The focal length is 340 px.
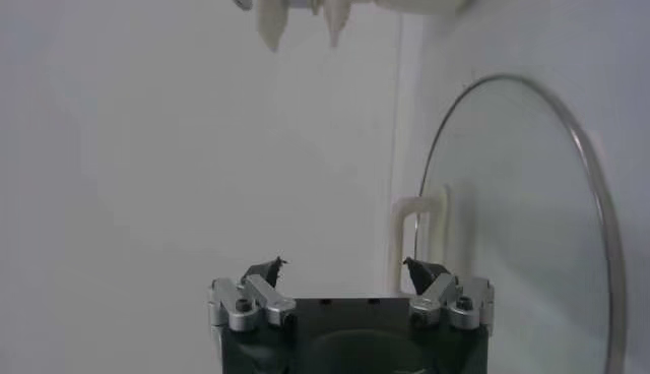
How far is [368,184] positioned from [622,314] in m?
0.485

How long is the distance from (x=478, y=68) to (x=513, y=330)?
210 millimetres

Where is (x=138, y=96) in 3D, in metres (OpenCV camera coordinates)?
(-0.324, -0.159, 0.572)

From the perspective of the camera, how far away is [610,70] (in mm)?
154

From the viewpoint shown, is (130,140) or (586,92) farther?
(130,140)

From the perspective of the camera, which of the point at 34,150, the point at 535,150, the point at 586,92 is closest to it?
the point at 586,92

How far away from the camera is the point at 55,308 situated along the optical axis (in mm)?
600

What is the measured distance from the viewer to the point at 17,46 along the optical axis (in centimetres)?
54.9

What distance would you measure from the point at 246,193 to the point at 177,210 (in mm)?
127

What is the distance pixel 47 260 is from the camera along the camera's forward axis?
1.931ft

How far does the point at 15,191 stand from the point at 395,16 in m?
0.721

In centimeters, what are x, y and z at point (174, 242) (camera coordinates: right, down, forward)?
(-27.7, 9.8, 60.5)

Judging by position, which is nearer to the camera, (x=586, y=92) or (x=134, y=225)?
(x=586, y=92)

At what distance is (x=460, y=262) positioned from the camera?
303 millimetres

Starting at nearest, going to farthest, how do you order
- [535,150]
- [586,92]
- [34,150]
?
1. [586,92]
2. [535,150]
3. [34,150]

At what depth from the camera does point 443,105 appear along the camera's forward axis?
370 millimetres

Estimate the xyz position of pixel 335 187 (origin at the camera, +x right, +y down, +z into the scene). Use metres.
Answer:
(0.017, -0.001, 0.616)

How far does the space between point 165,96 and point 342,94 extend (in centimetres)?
31.0

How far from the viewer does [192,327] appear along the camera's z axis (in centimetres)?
62.7

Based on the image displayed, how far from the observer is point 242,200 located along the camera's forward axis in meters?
0.606

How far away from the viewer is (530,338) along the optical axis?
0.652 feet

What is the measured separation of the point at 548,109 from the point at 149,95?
58.8 cm

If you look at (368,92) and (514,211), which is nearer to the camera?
(514,211)
